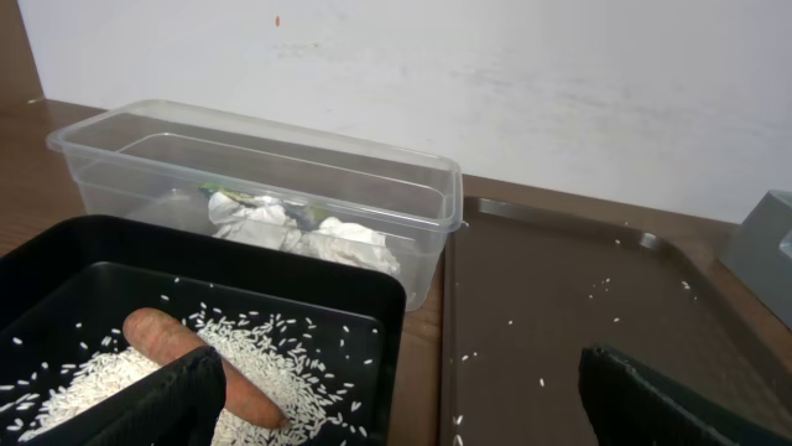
The forward distance from the fingertips along the gripper's axis to the carrot at (161, 338) is 123 mm.
The forward offset of the dark brown serving tray at (535, 259) from the gripper's fingertips along the gripper's pointing direction is 314 mm.
The horizontal offset in the image from the tool tip to the dark brown serving tray at (535, 259) is 152 mm to the right.
In the photo, the carrot at (161, 338) is found to the left of the gripper.
